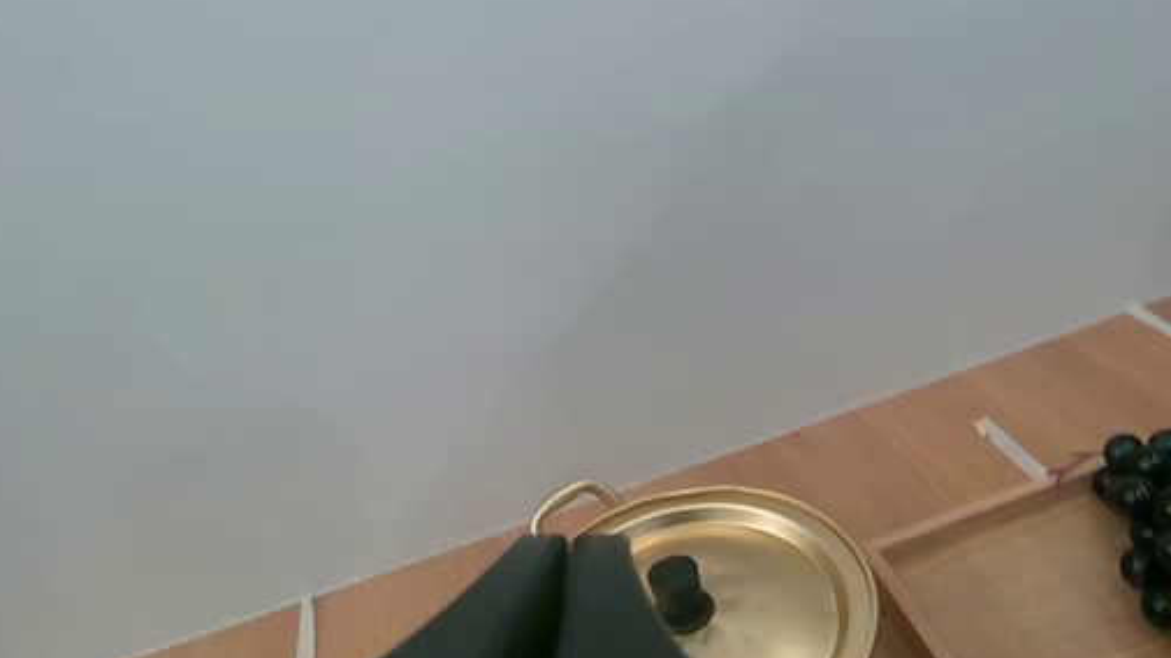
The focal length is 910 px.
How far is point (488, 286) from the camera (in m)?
0.518
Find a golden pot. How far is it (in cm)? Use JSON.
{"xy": [787, 629], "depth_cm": 38.3}
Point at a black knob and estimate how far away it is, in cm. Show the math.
Position in the image: (685, 605)
Endpoints: (663, 558), (697, 629)
Span in pixels = sqrt((697 - 663)^2 + (629 - 558)^2) = 79 px
Real span: about 3.3 cm
Depth = focal length * real span / span in pixels = 910 * 3.3 / 79 = 38.0 cm
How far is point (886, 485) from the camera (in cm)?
55.6
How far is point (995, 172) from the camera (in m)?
0.576
